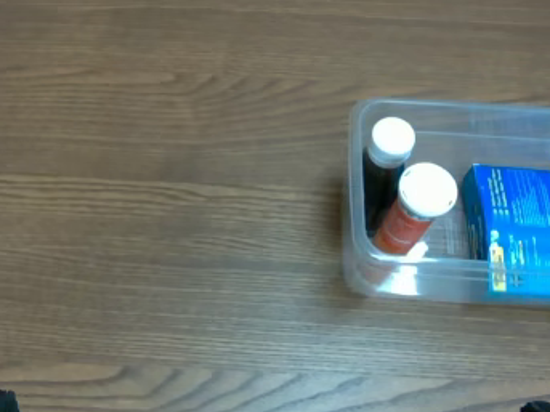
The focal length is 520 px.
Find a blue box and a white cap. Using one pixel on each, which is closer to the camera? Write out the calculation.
Blue box: pixel (517, 199), depth ≈ 42.5 cm
White cap: pixel (393, 137), depth ≈ 34.9 cm
Depths: 34.9 < 42.5
Answer: white cap
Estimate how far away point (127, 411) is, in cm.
37.8
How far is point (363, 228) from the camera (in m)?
0.337
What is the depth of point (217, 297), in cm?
41.6
